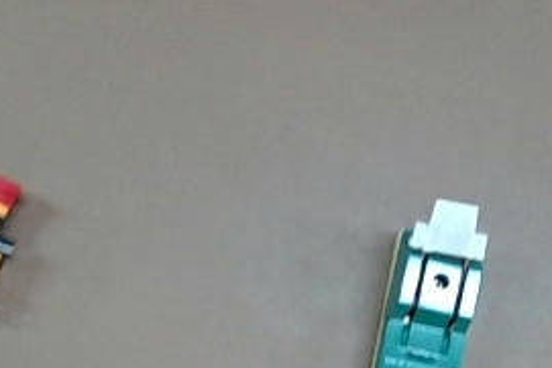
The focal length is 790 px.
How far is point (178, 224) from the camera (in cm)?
45.5
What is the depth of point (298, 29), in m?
0.475
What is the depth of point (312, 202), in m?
0.458
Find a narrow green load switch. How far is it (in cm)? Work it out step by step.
Location: (430, 301)
Opposite edges: (382, 323), (466, 340)
Span in pixels = sqrt((466 - 382)^2 + (340 - 323)^2) = 86 px
Physical span ≈ 4.5 cm
Distance from the camera = focal length * physical span / span in pixels = 790 * 4.5 / 86 = 41.3 cm
